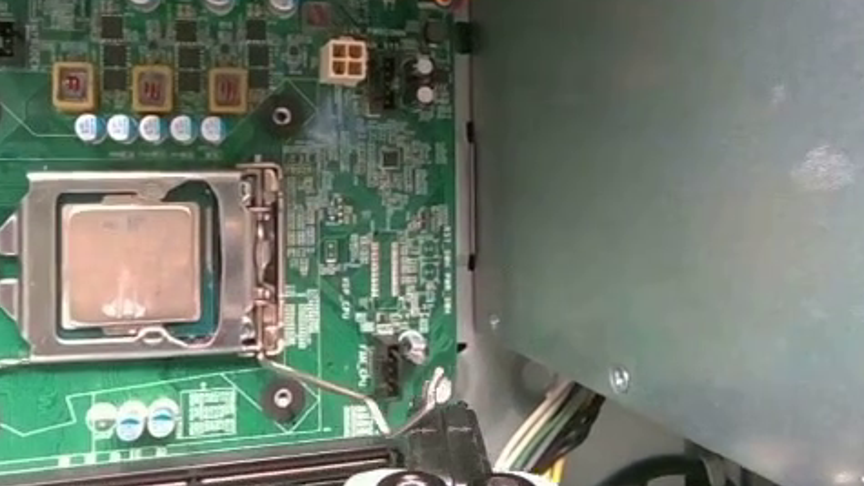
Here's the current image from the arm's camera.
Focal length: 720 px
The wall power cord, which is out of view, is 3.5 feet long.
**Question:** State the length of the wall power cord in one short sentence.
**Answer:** The wall power cord is 3.5 feet long.

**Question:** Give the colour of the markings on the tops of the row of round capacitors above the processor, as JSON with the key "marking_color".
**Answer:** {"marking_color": "blue"}

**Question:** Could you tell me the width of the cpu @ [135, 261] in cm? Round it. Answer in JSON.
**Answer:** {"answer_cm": 3}

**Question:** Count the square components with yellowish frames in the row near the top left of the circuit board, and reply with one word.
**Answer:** Three

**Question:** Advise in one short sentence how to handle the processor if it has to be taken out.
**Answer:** Release the lever, open the metal frame, and lift the processor straight up by its edges.

